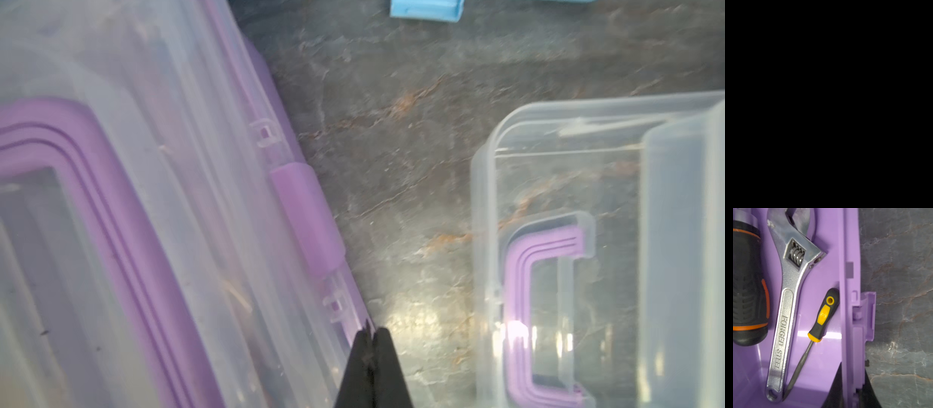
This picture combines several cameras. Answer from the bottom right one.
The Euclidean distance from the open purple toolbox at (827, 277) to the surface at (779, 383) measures 12 cm.
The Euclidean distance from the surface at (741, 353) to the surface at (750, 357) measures 1 cm.
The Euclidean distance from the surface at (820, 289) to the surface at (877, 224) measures 8 cm.
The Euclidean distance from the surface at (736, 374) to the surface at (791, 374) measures 6 cm.
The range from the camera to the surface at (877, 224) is 10 cm.
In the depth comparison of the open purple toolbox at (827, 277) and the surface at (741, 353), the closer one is the open purple toolbox at (827, 277).
